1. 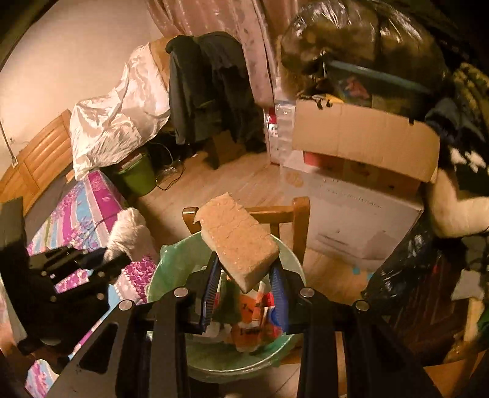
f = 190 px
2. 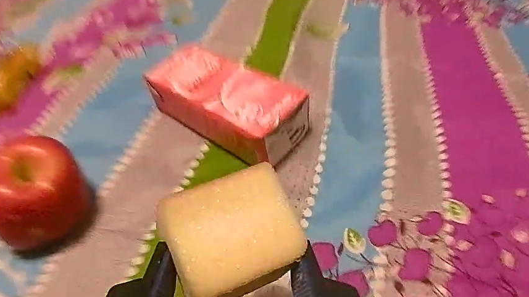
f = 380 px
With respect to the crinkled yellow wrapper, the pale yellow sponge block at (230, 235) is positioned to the right in the frame.
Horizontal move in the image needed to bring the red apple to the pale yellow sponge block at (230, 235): right.
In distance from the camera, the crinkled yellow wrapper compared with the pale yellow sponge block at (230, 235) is farther.
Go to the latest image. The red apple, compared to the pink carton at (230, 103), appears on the left side in the image.
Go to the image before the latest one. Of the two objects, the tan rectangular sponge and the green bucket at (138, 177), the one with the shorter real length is the tan rectangular sponge.
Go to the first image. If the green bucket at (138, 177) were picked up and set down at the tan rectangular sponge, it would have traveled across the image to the right.
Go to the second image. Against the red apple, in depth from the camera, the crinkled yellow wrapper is farther.
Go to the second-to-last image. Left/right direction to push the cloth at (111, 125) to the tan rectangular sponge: right.
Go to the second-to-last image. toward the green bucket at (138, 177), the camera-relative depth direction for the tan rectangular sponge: farther
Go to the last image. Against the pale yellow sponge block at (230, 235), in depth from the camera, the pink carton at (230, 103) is farther.
